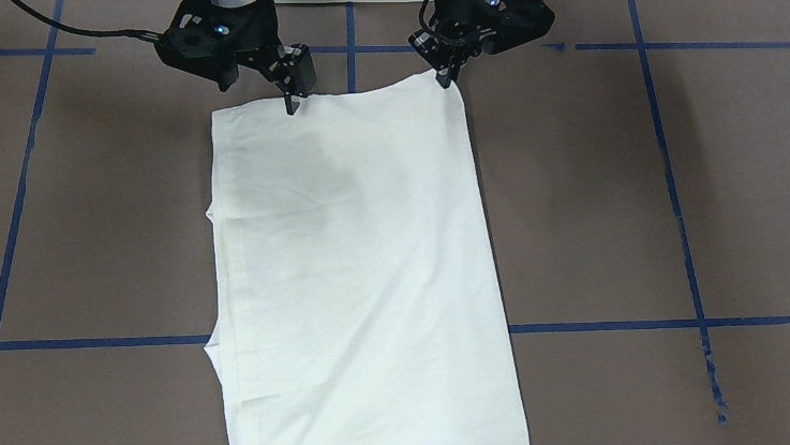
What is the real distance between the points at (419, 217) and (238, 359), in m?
0.27
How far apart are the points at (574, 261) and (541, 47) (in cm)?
31.7
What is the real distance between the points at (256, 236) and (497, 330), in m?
0.30
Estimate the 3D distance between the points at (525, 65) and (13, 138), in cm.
66.6
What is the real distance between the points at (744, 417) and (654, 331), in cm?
13.0
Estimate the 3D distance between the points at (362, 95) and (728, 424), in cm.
57.7
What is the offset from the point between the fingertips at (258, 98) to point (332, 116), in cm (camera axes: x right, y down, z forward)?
8.7, 1.7, 2.9
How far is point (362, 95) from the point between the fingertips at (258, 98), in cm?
13.3
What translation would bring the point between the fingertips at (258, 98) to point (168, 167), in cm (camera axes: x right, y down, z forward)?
-11.5, 8.3, 1.8
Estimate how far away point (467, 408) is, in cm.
78.7
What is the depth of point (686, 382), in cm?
82.7
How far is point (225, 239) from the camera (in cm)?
85.7
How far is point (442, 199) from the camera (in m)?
0.89
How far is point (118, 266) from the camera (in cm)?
85.3
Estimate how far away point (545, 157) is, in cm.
94.3
